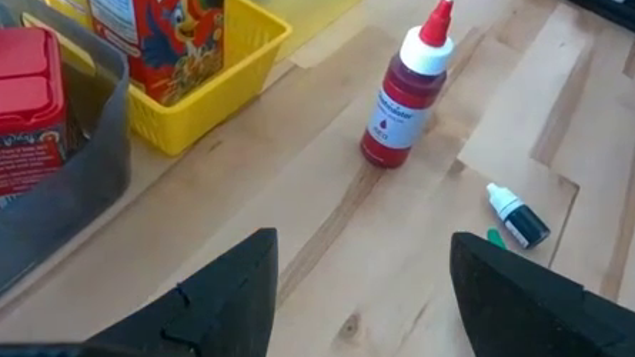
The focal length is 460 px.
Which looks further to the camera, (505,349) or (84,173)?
(84,173)

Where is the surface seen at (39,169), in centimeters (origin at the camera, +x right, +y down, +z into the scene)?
(-12.6, -0.4, 21.0)

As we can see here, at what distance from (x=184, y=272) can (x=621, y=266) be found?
27.7cm

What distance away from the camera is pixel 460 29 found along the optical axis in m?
0.441

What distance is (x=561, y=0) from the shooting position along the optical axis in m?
0.511

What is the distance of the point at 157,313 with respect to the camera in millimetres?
67

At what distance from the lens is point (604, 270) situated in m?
0.297

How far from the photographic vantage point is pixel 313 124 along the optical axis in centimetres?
33.2

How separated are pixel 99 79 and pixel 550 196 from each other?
0.302 meters

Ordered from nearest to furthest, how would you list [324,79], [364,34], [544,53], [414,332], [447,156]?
[414,332], [447,156], [324,79], [364,34], [544,53]

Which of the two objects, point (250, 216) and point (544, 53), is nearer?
point (250, 216)

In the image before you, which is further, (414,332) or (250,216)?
(250,216)

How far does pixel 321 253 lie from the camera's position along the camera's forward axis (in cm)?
27.0

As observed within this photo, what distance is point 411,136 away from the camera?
0.968 feet

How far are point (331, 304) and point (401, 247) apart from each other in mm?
59

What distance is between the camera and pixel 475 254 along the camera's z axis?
9.2cm

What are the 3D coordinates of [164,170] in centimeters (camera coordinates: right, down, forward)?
(-9.4, -0.5, 28.7)

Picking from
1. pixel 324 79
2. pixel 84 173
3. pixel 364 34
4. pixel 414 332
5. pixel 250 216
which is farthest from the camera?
pixel 364 34

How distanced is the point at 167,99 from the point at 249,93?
5.3 centimetres

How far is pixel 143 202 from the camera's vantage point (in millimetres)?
271

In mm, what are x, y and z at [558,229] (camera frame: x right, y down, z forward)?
(164, 34, 312)

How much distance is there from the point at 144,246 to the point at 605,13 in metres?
0.529

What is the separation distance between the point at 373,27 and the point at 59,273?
12.42 inches
